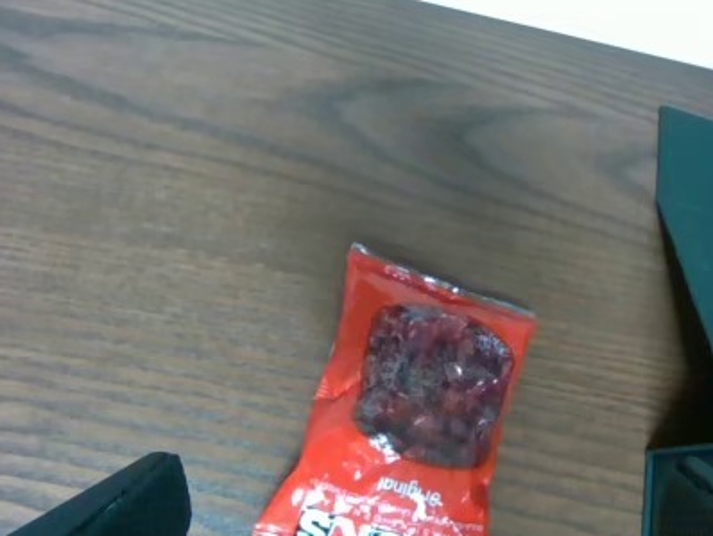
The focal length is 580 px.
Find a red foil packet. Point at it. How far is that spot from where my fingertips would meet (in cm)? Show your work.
Where the fingertips would meet: pixel (413, 484), depth ≈ 9.5 cm
Red foil packet: pixel (371, 529), depth ≈ 27.0 cm
Ahead = object depth - fingertip depth = 27.0 - 9.5 = 17.5 cm
Right of the fingertips ≈ -2.1 cm
Down from the fingertips ≈ 8.3 cm
Total distance = √(ahead² + right² + down²) = √(17.5² + (-2.1)² + 8.3²) = 19.5 cm
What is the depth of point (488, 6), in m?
0.41
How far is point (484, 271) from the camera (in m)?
0.35
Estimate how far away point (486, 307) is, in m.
0.32
